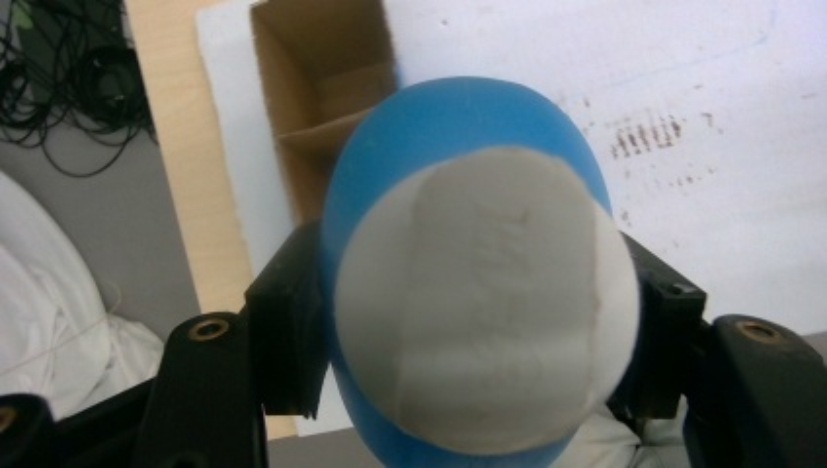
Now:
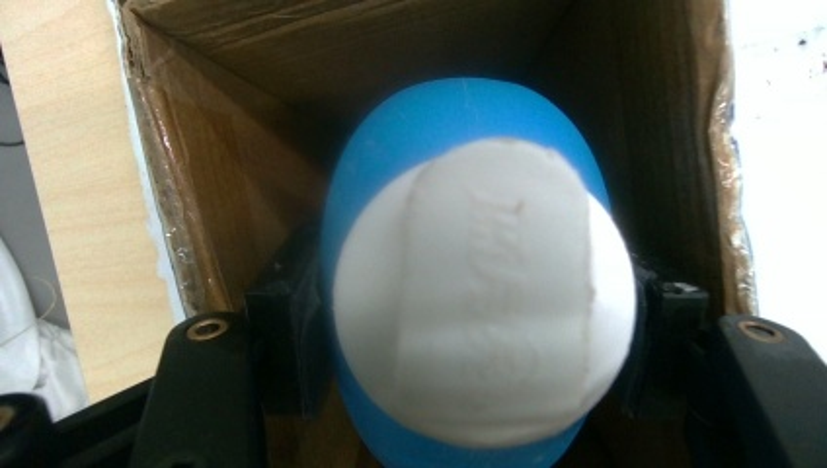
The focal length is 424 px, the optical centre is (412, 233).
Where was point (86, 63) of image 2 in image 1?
[201, 128]
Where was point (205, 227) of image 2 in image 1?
[293, 190]
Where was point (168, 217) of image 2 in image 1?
[285, 187]
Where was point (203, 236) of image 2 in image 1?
[293, 192]
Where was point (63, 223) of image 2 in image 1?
[188, 214]
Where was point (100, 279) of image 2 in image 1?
[209, 243]
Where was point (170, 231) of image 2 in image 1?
[285, 190]
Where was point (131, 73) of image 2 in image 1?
[277, 152]
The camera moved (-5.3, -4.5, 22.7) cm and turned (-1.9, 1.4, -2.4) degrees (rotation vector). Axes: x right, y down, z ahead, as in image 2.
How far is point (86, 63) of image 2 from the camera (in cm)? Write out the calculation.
Same point in image 1: (201, 128)
Lens distortion: small
Corrected for the turn = (201, 128) rotated by (1.9, -1.4, 2.4) degrees = (191, 102)
Disparity in x = 191 − 86 = 105 px
Pixels from centre = 191 − 412 = -221 px
Depth = (focal length × move right − pixels from centre × move ahead) / disparity = (424 × (-5.3) − (-221) × 22.7) / 105 = (-2247.2 − (-5016.7)) / 105 = 2769.5 / 105 = 26.4 cm
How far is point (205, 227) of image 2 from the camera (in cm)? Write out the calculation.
Same point in image 1: (293, 190)
Lens distortion: small
Corrected for the turn = (293, 190) rotated by (1.9, -1.4, 2.4) degrees = (283, 170)
Disparity in x = 283 − 205 = 78 px
Pixels from centre = 283 − 412 = -129 px
Depth = (focal length × move right − pixels from centre × move ahead) / disparity = (424 × (-5.3) − (-129) × 22.7) / 78 = (-2247.2 − (-2928.3)) / 78 = 681.1 / 78 = 8.7 cm
